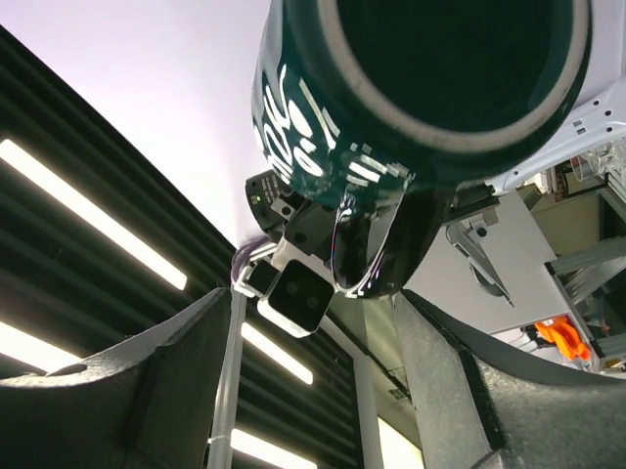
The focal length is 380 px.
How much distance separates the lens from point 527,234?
8.041ft

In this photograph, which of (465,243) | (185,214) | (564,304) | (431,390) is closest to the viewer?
(431,390)

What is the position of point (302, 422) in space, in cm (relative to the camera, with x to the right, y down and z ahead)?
(-12.0, 155.5, 322.1)

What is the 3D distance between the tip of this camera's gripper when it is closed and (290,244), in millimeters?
123

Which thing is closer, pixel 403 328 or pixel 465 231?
pixel 403 328

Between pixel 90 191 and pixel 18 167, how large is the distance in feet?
1.056

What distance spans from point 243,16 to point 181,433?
0.667 meters

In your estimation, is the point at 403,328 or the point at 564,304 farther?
the point at 564,304

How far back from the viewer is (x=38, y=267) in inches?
66.42

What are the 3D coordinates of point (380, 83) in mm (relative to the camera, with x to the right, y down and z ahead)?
(14, -33, 81)

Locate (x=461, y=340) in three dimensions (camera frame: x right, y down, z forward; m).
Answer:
(0.033, 0.023, 0.087)

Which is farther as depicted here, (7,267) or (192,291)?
(192,291)

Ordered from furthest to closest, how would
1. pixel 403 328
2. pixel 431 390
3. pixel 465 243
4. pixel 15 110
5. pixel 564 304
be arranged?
1. pixel 564 304
2. pixel 15 110
3. pixel 465 243
4. pixel 403 328
5. pixel 431 390

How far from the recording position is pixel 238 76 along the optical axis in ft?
2.246

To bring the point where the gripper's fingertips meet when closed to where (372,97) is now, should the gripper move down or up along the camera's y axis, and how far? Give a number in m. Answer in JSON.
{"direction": "up", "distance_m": 0.049}

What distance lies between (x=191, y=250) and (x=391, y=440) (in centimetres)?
323.3

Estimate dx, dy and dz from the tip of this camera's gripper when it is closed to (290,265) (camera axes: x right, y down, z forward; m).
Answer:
(-0.017, -0.001, 0.123)

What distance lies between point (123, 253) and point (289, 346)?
1660 millimetres

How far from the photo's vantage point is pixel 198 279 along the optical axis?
8.046 ft

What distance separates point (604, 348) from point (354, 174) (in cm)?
224.1

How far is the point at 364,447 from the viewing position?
3.935 m

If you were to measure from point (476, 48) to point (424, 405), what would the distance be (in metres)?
0.091

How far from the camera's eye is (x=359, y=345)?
4.455 metres

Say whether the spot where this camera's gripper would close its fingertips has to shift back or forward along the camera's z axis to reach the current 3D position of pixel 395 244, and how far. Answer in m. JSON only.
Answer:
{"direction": "back", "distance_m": 0.035}

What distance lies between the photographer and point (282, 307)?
26.1 centimetres

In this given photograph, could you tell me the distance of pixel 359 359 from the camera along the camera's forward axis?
430.2 cm

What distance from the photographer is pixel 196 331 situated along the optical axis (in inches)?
4.00
